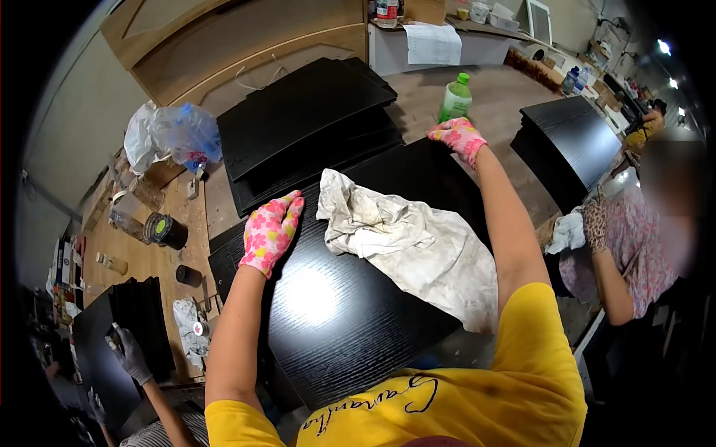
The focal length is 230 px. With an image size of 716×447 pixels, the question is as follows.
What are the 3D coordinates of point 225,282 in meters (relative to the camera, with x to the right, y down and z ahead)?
(-0.248, 0.088, 0.343)

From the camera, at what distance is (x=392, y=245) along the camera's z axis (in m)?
0.33

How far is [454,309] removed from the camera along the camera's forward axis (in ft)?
0.99

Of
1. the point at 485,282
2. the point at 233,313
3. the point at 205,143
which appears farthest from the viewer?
the point at 205,143

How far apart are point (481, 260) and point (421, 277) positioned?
100 millimetres

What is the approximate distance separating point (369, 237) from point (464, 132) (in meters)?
0.24

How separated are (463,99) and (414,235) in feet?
1.46

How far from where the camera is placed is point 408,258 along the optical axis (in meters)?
0.33

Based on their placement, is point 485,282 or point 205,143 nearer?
point 485,282

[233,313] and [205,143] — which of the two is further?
[205,143]

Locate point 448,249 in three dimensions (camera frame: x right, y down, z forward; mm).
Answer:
(120, 25, 322)

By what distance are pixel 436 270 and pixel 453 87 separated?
0.55m

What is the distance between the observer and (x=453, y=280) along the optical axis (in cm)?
32.4

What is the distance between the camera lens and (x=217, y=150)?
24.30 inches

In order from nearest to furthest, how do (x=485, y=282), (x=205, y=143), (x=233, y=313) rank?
(x=233, y=313) < (x=485, y=282) < (x=205, y=143)

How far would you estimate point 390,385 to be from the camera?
0.27 meters

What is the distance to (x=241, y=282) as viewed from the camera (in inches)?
10.94

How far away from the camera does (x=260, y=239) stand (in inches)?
12.10

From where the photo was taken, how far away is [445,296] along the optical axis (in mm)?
314

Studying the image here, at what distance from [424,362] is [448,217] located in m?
0.43

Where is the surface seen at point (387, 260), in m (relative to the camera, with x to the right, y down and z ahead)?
(0.031, 0.040, 0.334)

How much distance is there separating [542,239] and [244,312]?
2.379 feet
